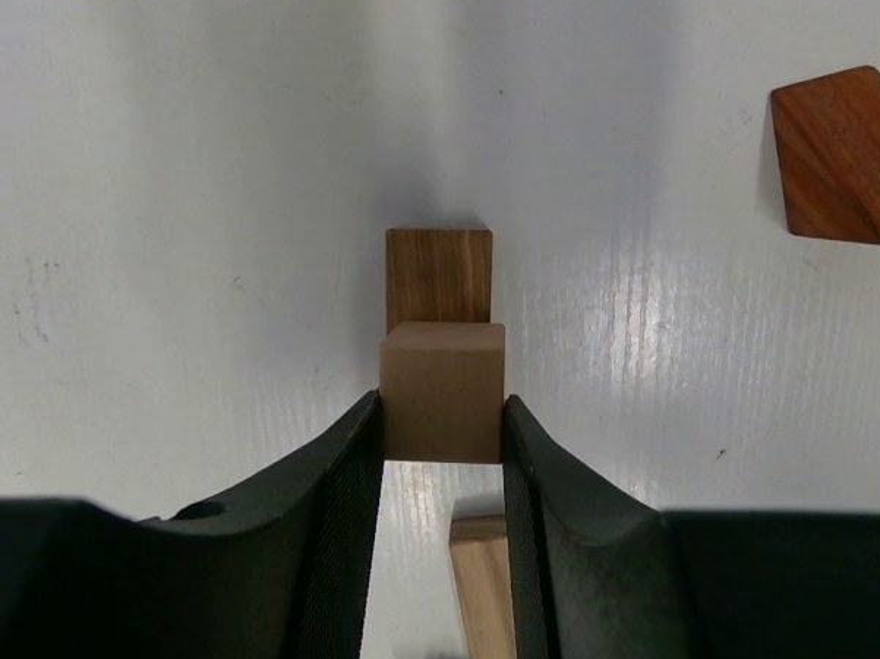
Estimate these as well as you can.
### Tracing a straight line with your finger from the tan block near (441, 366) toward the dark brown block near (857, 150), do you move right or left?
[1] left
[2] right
[2] right

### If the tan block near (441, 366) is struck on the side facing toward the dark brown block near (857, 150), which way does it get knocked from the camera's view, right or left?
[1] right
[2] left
[2] left

